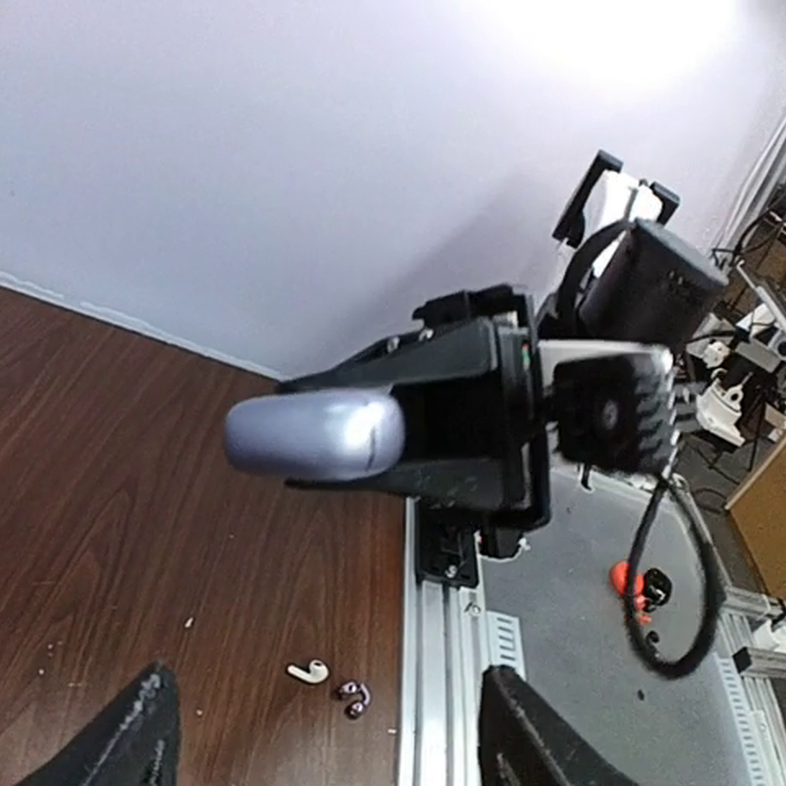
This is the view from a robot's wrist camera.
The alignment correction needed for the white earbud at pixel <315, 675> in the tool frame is 10 mm left and 270 mm down.
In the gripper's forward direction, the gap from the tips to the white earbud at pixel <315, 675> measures 217 mm.
